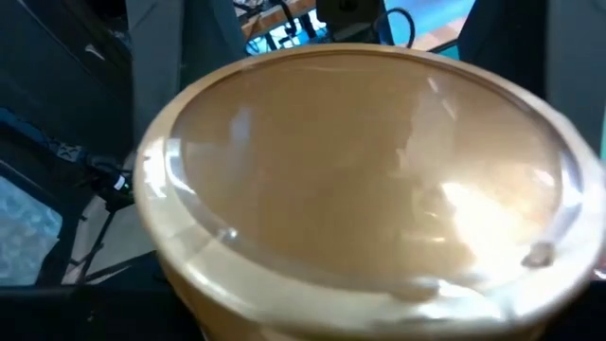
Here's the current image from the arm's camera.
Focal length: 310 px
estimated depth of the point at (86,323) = 3.8cm.
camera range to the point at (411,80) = 6.3cm.
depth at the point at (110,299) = 3.7cm.
